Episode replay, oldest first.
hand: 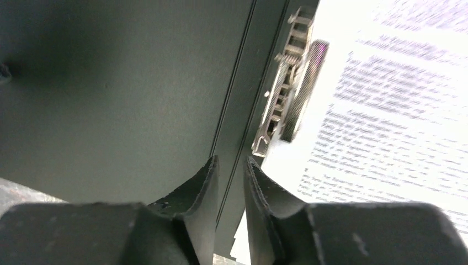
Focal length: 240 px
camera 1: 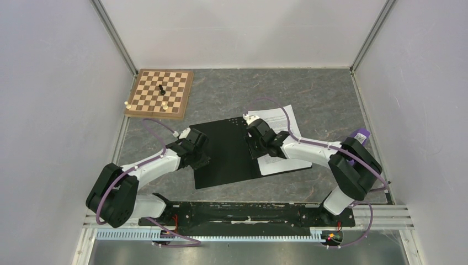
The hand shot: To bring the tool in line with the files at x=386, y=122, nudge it right.
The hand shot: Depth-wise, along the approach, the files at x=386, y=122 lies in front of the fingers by 2.3 cm.
